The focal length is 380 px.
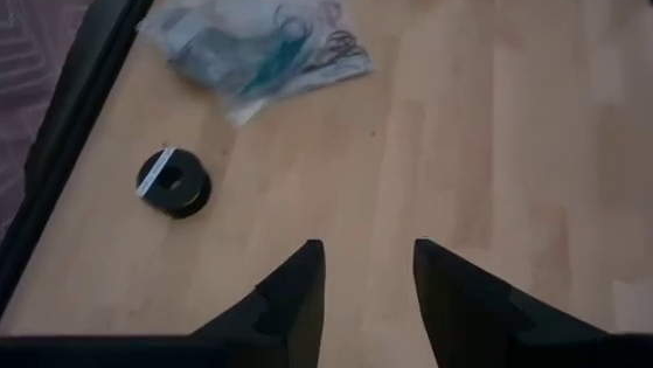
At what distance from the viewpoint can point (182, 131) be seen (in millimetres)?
450

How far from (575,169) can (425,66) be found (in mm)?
222

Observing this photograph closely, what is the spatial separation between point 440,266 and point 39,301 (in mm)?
434

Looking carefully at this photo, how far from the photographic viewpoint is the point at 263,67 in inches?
18.62

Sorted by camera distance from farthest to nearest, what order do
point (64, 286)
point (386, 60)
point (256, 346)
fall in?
point (386, 60)
point (64, 286)
point (256, 346)

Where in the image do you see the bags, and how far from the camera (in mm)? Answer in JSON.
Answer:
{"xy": [254, 40], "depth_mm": 473}

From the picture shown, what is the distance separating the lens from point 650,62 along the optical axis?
502 millimetres

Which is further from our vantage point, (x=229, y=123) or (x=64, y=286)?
(x=229, y=123)

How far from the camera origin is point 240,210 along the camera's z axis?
1.356 feet

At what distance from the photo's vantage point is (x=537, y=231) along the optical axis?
40.8 centimetres

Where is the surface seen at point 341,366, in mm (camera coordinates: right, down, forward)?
(15, 173, 355)

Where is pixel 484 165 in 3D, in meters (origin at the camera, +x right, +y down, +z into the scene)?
(0.185, -0.022, 0.438)

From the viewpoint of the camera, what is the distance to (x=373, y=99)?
470 mm

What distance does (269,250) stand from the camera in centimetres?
39.7

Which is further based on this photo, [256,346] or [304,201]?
[304,201]

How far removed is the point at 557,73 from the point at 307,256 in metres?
0.534

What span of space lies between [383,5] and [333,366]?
0.467 metres

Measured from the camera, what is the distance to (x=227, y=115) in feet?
1.506
